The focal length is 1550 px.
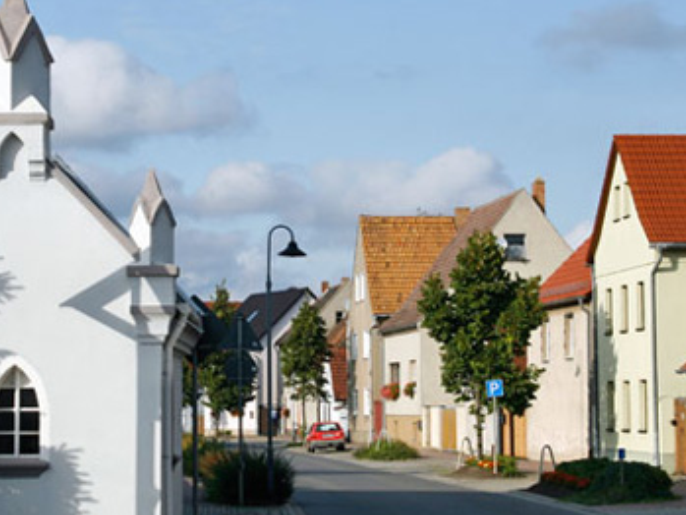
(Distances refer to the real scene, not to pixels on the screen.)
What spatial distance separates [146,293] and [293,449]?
6013cm

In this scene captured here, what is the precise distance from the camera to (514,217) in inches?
2620

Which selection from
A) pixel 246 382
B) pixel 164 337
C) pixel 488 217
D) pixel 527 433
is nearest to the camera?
pixel 164 337

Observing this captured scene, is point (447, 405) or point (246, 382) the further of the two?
point (447, 405)

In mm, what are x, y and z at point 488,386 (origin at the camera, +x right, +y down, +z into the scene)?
(3991, 3543, 42955)

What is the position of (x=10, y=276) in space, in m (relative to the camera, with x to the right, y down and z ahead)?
(-3.85, 0.22, 17.75)

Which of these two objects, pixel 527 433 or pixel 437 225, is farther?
pixel 437 225

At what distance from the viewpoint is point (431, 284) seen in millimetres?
46443

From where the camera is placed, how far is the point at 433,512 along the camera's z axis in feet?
101

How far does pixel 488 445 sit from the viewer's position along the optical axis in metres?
60.6

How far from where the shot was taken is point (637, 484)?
3341 centimetres

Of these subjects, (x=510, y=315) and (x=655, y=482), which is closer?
(x=655, y=482)

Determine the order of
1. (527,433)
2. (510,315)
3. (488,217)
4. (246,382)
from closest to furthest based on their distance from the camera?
(246,382) < (510,315) < (527,433) < (488,217)

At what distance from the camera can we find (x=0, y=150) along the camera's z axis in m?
18.0

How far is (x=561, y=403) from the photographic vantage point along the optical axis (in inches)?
2054

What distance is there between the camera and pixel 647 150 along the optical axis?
45984 mm

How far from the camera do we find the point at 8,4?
18.8 m

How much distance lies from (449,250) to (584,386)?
68.0ft

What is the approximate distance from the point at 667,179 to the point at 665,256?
3275 millimetres

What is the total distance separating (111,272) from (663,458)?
1098 inches

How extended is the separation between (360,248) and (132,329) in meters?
58.2

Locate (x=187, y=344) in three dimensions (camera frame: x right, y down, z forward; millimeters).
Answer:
(-2039, 1150, 20247)

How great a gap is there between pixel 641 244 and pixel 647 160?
3.02 m
